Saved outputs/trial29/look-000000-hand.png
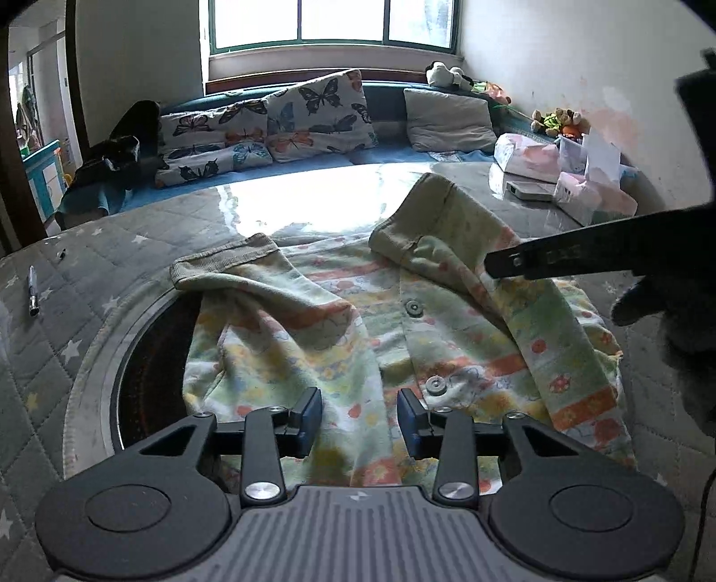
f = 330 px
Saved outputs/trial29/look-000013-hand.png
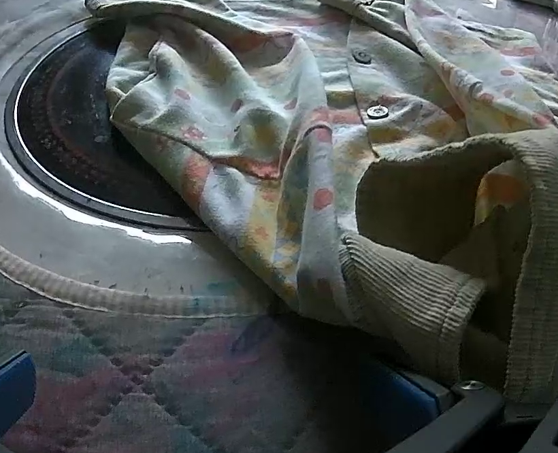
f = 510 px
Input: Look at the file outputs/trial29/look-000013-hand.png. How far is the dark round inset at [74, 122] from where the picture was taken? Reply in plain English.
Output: It's about 256 mm away.
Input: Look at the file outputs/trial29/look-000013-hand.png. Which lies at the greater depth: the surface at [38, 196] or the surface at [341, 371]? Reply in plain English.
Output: The surface at [38, 196] is more distant.
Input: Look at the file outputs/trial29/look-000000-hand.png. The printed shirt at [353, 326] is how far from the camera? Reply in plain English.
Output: Depth: 210 mm.
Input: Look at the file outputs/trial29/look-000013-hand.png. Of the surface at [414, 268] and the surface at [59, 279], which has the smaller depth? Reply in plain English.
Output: Pretty sure it's the surface at [414, 268].
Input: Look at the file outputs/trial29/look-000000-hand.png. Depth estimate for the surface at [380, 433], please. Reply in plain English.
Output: It's about 147 mm away.
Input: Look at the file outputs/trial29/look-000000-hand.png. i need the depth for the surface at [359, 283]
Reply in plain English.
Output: I'd say 264 mm.
